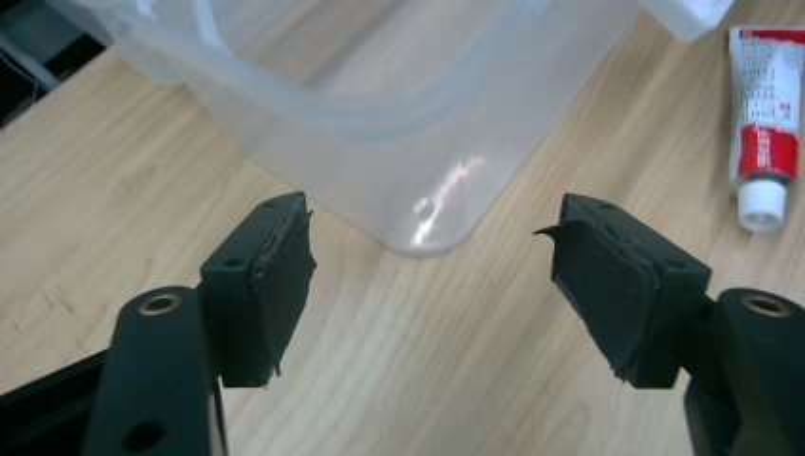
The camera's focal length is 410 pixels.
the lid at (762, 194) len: 0.021 m
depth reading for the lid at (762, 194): 0.164 m
